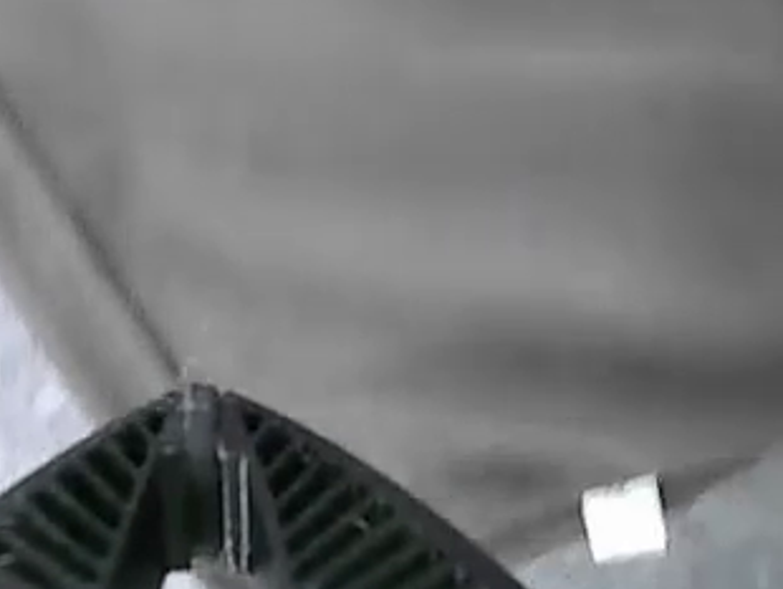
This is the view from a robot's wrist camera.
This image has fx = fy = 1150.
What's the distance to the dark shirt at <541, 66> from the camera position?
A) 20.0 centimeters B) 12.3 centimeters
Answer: A
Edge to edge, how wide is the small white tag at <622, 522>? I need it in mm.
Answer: 16 millimeters
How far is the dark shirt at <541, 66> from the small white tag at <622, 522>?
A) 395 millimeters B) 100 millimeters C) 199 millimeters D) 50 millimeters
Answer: B
